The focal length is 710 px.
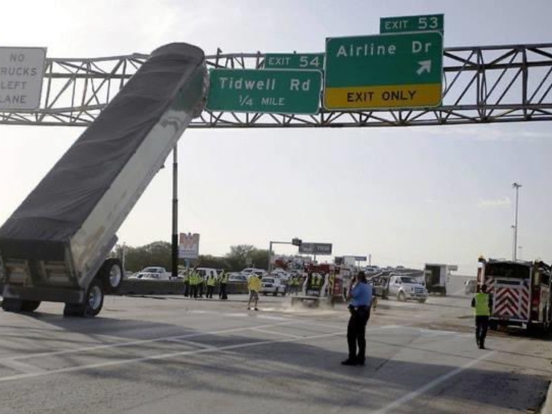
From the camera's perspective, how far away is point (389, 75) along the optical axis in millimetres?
21369

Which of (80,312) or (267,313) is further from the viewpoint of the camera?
(267,313)

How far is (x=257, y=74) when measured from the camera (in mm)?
23524

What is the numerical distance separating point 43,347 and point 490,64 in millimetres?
15651

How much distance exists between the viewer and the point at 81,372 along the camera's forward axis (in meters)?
9.73

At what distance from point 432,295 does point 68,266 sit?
60.8m

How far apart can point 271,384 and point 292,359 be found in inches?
111

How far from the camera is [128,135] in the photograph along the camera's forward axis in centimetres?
1898

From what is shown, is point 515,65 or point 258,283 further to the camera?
point 258,283

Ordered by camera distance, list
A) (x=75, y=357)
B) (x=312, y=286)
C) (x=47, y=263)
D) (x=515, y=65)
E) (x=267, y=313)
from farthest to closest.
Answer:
(x=312, y=286) → (x=267, y=313) → (x=515, y=65) → (x=47, y=263) → (x=75, y=357)

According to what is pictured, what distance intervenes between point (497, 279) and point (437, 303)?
2693 centimetres

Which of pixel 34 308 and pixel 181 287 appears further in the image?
pixel 181 287

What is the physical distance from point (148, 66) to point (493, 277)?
13308mm

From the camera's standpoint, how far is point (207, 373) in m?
10.4

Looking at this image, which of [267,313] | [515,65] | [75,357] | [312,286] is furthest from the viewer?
[312,286]

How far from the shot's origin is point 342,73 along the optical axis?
2223 cm

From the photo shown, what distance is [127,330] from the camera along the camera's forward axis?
15733mm

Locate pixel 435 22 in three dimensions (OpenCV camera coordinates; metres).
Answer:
(4.84, -5.58, 21.59)

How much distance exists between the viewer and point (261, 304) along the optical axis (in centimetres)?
3370

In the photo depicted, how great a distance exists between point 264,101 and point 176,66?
3.19 metres

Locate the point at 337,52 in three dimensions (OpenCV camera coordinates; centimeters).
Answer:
(194, -487, 2242)

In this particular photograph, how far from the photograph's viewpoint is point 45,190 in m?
18.2

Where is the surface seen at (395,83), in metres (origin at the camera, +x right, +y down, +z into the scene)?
(3.56, -3.70, 21.24)
